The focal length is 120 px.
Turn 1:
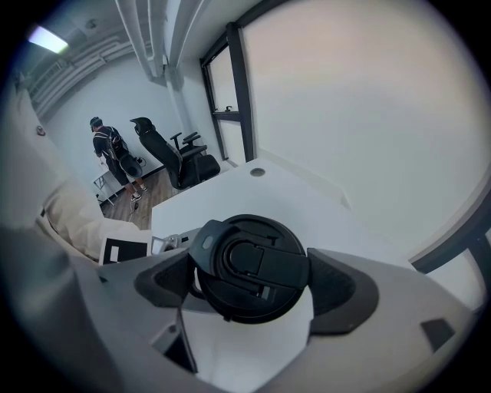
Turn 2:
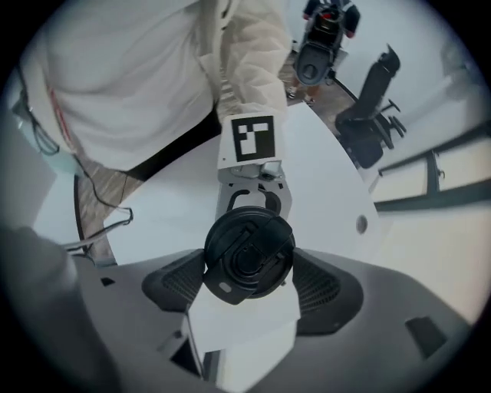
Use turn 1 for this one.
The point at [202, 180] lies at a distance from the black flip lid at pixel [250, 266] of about 1.304 m.
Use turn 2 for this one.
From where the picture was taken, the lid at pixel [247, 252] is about 0.090 m away.
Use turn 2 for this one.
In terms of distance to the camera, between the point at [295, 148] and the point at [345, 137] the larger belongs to the point at [345, 137].
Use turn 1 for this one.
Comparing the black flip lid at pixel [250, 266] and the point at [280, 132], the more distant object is the point at [280, 132].
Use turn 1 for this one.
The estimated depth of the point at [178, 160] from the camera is 1.346 m.
